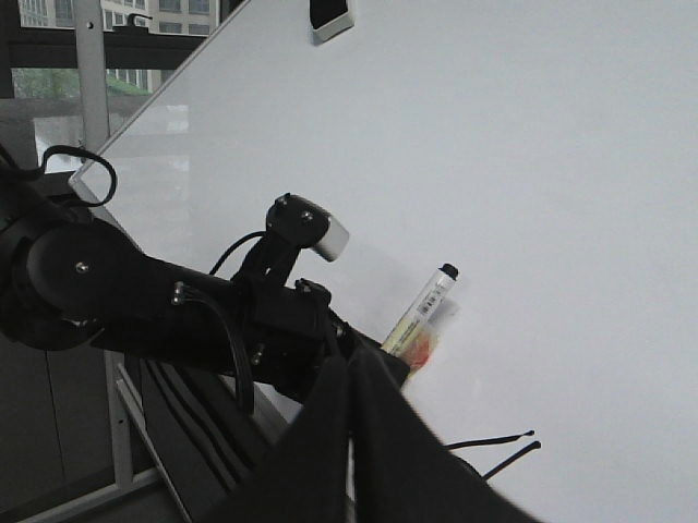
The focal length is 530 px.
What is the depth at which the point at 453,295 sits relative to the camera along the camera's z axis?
1.357 ft

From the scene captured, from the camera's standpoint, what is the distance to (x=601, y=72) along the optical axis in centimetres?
45.3

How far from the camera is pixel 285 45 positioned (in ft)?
2.450

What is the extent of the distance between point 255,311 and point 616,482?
224mm

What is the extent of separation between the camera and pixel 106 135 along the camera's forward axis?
2.892 feet

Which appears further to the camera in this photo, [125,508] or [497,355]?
[125,508]

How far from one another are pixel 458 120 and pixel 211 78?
0.455m

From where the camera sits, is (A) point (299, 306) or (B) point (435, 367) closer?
(A) point (299, 306)

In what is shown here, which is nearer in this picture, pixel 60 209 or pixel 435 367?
pixel 60 209

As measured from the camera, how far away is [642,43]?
446 mm

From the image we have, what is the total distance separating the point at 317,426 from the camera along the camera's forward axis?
0.083 m

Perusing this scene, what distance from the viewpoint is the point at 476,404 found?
361 mm

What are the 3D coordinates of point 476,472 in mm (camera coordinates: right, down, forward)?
(77, 140, 339)

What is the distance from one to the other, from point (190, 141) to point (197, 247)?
211 millimetres

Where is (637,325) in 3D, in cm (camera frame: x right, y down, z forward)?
(17.8, 4.7, 33.8)

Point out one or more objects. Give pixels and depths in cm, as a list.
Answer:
- marker [420, 311]: 39.4 cm
- strokes [491, 441]: 34.4 cm

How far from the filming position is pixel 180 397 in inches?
28.16

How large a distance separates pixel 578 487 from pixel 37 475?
119.7cm
